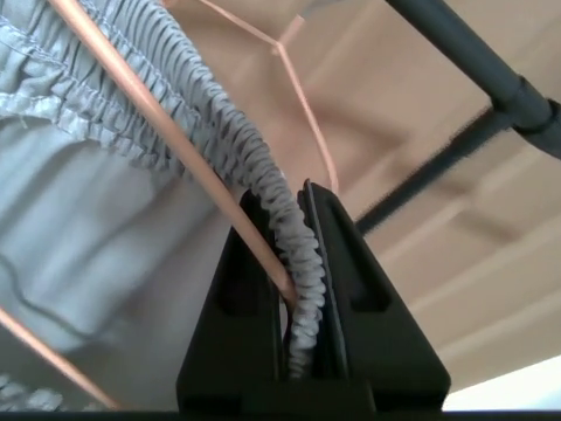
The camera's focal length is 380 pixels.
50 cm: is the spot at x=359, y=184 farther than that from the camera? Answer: yes
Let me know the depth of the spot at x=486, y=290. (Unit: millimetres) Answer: around 774 mm
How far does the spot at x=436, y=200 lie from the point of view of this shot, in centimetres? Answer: around 65.1 cm
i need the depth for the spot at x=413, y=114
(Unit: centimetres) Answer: around 53.4 cm
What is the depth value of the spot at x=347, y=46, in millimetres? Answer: around 458 mm
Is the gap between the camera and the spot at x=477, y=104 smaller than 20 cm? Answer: no
